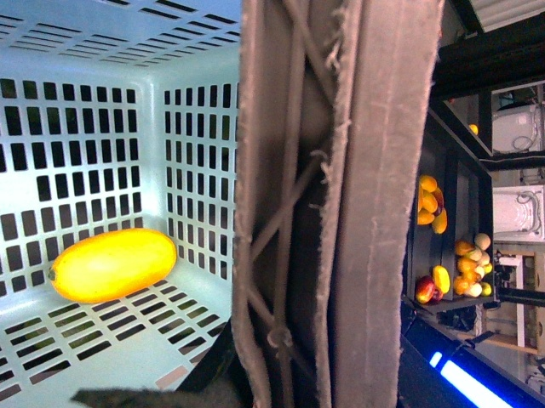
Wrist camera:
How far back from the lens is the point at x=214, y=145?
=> About 11.2 inches.
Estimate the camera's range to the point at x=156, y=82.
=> About 12.7 inches.
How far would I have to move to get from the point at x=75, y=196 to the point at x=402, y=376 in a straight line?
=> About 11.9 inches.
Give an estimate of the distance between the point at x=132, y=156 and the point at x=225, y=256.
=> About 5.3 inches.
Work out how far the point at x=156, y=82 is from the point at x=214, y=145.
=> About 3.9 inches.
